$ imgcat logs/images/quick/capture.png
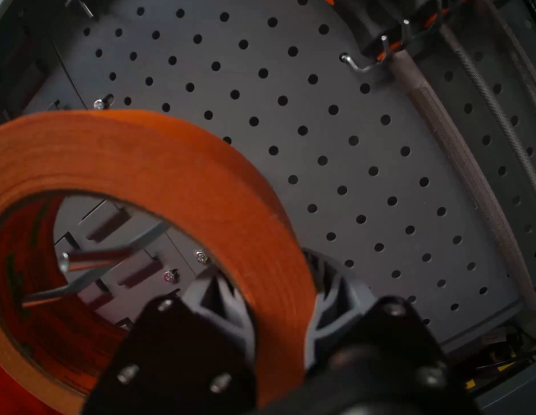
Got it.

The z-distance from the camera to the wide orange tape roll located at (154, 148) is 61 millimeters.
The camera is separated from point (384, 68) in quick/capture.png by 167 millimeters.
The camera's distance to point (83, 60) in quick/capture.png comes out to 207 millimeters.
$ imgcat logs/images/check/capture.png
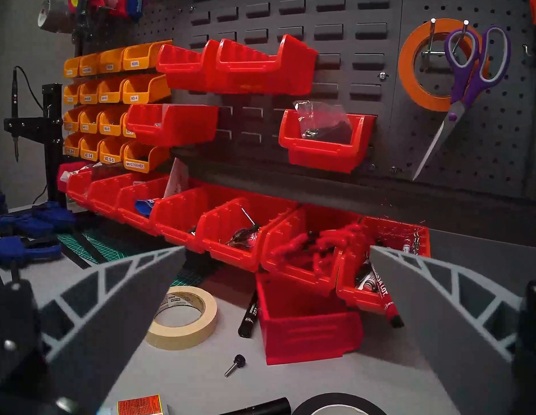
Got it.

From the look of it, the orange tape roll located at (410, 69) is 315 millimeters from the camera.
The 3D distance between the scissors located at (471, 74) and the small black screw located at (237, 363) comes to 451 millimeters.
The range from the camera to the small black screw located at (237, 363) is 351 millimeters.
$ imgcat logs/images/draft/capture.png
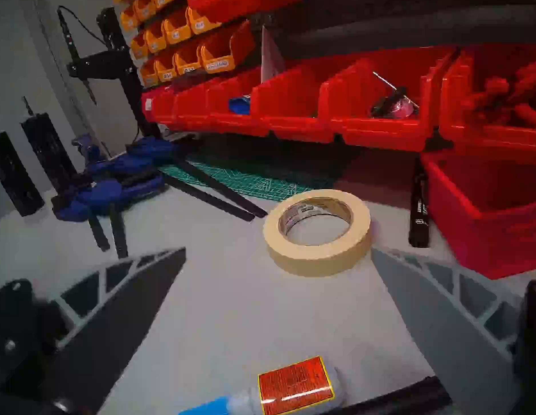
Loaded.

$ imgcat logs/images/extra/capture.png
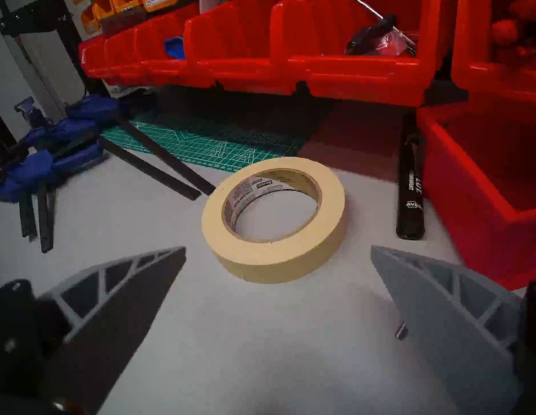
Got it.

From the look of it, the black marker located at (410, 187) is 203 millimeters from the camera.
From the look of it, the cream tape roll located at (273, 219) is 241 millimeters from the camera.
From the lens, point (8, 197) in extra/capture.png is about 392 millimeters away.
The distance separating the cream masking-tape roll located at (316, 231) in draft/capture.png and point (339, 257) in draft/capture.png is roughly 68 millimeters.
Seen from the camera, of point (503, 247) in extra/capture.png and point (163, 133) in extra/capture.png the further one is point (163, 133) in extra/capture.png.
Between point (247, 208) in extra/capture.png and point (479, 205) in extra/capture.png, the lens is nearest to point (479, 205) in extra/capture.png.
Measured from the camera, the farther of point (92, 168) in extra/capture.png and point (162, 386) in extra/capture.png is point (92, 168) in extra/capture.png.
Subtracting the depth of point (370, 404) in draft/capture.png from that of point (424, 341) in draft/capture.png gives -77 millimeters.
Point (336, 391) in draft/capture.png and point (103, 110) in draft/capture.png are 2084 millimeters apart.
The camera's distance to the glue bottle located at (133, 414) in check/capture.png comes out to 253 millimeters.
